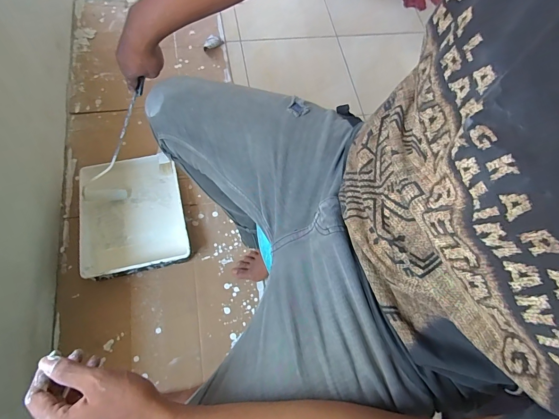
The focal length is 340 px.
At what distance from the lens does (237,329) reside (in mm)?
910

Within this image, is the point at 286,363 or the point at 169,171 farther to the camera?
the point at 169,171

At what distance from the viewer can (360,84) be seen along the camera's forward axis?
51.13 inches

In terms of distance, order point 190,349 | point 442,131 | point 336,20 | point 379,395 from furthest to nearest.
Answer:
point 336,20, point 190,349, point 379,395, point 442,131

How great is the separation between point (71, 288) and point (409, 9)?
1746 mm

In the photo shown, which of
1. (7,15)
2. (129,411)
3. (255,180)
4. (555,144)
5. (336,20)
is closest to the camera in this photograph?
(555,144)

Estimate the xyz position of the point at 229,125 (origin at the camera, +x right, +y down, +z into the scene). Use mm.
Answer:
(-81, -134, 536)

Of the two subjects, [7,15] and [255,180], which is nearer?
[255,180]

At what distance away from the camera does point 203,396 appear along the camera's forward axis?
1.305 ft

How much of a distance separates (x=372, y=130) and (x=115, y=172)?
877mm

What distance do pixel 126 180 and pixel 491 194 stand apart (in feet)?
3.264

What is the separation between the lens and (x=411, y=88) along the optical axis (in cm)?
33.8

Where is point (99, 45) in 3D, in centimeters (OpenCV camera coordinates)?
(-67.4, -61.6, 121.9)

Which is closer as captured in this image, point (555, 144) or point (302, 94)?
point (555, 144)

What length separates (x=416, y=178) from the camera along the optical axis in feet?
0.952

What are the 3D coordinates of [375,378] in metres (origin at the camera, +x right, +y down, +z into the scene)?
(0.098, 0.175, 0.360)

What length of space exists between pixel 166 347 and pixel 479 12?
910mm

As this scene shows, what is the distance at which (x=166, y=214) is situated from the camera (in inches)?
38.85

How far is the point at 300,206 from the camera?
47.6 cm

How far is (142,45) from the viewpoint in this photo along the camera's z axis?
0.495 meters

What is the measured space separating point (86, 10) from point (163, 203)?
904 millimetres

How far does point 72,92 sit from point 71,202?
1.369 feet

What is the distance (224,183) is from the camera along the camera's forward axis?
1.819 ft
